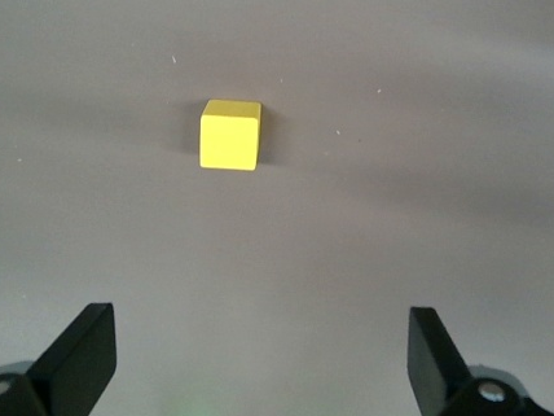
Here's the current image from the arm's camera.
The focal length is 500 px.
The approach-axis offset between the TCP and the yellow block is 28.0 cm.
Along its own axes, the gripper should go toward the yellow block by 4.9 cm to the left and 2.1 cm up.
